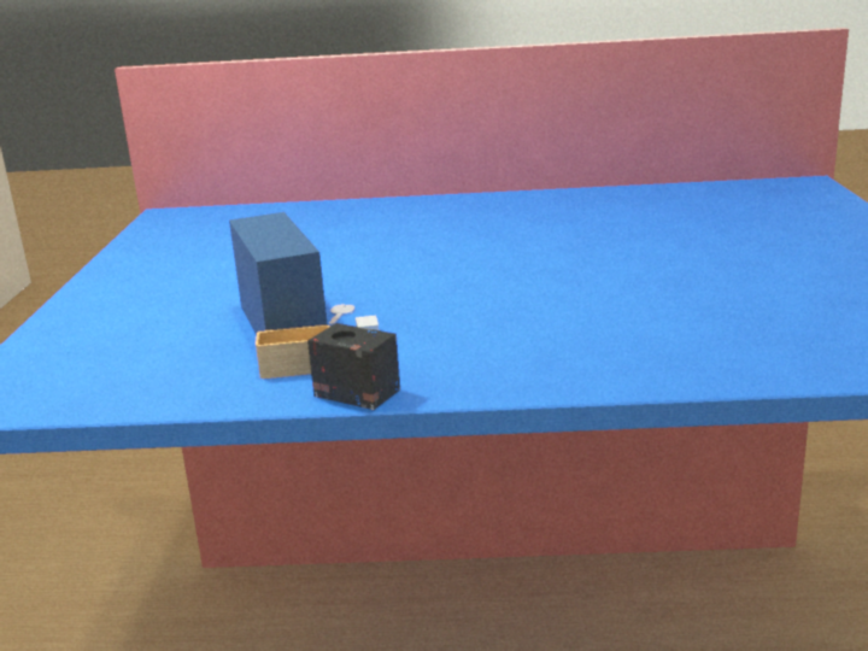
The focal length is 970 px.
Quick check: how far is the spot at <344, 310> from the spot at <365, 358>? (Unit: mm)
274
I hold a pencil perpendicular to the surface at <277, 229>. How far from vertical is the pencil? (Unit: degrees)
0
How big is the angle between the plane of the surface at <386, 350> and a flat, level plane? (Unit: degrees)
89
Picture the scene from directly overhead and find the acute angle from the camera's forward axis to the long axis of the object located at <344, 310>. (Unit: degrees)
14
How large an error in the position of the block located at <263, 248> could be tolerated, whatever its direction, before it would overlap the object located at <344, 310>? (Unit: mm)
17
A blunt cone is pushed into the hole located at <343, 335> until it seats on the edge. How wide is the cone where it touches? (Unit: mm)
25
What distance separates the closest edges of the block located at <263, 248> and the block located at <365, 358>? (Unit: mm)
80
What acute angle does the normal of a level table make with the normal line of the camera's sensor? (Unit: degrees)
68
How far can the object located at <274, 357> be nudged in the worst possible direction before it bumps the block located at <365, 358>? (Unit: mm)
19
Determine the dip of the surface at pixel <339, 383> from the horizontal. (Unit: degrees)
90
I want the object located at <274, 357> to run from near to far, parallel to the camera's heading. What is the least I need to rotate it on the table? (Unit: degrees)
85
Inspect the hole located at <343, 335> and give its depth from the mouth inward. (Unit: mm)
6
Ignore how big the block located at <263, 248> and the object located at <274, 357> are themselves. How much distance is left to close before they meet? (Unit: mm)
8
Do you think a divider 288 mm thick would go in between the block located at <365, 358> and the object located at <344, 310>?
no
